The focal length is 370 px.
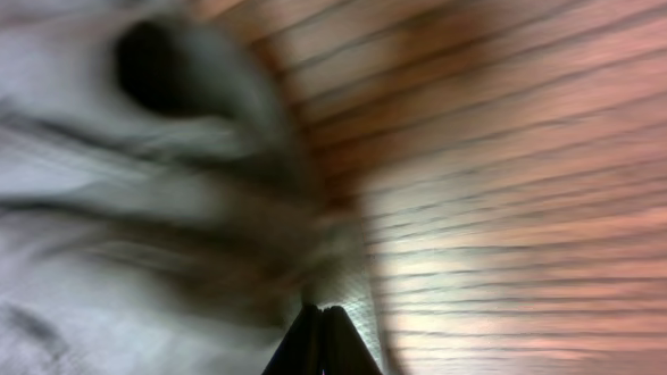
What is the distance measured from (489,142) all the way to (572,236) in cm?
4.0

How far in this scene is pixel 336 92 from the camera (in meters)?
0.103

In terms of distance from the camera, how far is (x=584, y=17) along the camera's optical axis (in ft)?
0.285

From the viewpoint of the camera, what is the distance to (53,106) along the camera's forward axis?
11.5 centimetres

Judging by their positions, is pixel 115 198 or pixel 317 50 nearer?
pixel 317 50

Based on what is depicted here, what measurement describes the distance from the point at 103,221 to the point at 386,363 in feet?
0.393

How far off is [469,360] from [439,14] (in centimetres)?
11.8

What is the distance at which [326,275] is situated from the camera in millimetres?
128

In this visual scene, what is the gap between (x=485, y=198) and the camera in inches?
4.30

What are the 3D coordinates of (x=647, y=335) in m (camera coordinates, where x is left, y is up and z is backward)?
(-0.101, -0.048, -0.121)

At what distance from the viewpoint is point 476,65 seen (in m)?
0.094

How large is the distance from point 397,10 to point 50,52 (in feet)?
0.336

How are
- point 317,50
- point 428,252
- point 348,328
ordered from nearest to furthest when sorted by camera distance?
point 348,328 → point 317,50 → point 428,252

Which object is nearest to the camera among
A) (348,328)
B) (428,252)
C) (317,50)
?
(348,328)

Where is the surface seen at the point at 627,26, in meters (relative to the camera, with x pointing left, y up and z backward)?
(-0.068, 0.037, -0.086)

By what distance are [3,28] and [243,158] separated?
3.22 inches

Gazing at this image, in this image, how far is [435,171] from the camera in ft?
0.354

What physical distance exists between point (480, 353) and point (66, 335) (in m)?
0.178

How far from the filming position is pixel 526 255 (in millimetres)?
115

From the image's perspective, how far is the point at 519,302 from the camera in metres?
0.123

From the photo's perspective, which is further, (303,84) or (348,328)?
(303,84)

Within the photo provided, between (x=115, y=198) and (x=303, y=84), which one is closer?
(x=303, y=84)

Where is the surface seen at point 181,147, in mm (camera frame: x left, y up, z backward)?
(48, 13, -114)
